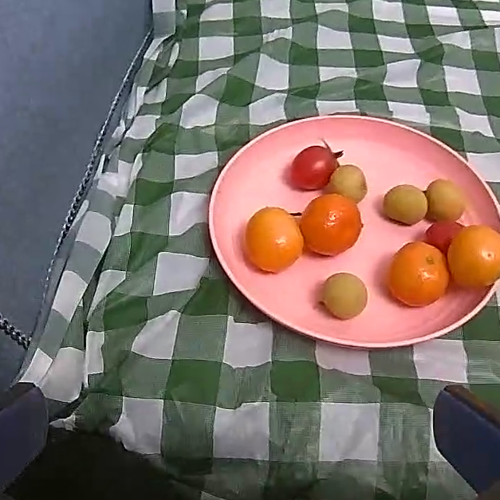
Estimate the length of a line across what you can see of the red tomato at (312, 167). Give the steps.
Physical size ≈ 3.5 cm
Edges: (300, 188), (325, 145)
Size in the image = √((325 - 300)² + (188 - 145)²) = 50 px
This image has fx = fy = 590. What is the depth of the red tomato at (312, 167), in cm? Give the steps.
Distance from the camera = focal length · physical size / size in the image = 590 · 3.5 / 50 = 41.3 cm
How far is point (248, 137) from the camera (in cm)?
46.9
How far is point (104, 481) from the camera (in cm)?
30.0
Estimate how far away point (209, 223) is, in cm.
38.1
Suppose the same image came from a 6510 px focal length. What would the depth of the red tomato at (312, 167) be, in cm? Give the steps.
Distance from the camera = focal length · physical size / size in the image = 6510 · 3.5 / 50 = 455.7 cm
